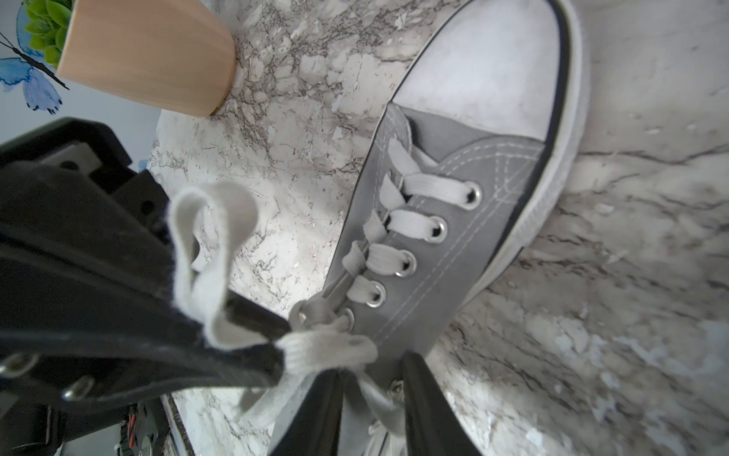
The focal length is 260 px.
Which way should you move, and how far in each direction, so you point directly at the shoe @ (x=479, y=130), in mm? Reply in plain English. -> About 39 millimetres to the right and 76 millimetres up.
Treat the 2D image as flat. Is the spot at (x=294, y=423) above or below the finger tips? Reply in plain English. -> The spot at (x=294, y=423) appears below the finger tips in the 2D image.
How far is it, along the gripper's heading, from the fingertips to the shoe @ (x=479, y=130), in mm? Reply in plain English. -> Something like 33 millimetres.
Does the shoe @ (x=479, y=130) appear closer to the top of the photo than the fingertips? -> Yes.
